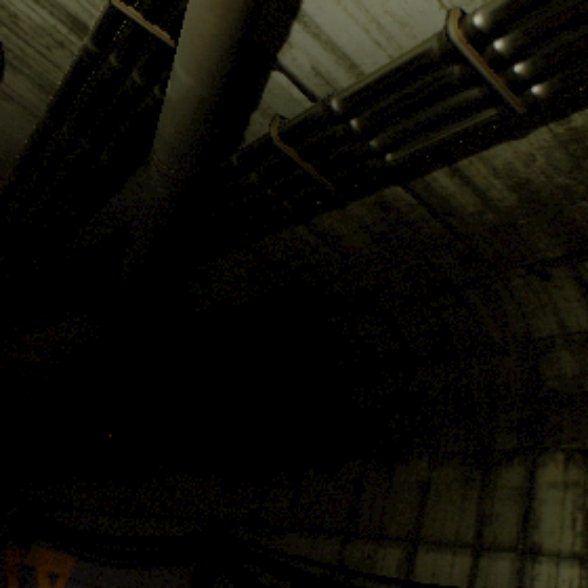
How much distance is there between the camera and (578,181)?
279cm

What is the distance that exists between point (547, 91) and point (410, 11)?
51 cm

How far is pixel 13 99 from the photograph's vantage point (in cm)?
318

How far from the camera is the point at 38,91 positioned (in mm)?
3080

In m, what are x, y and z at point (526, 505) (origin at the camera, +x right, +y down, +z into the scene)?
(0.97, 0.92, 3.17)

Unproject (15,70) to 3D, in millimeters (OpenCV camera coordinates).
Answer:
(-1330, -1064, 2996)

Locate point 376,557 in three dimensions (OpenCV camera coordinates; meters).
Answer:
(0.38, 1.33, 3.52)

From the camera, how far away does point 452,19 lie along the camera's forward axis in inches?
88.0

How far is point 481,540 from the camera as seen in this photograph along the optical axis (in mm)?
3204

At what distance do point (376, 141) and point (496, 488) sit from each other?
1.71 m

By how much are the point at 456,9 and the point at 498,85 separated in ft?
0.93

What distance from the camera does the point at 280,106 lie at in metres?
2.81

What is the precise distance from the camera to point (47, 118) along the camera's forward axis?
3.00m

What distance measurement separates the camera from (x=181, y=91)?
2.49 metres

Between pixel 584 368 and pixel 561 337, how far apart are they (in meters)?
0.17

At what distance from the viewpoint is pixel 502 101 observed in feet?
7.87
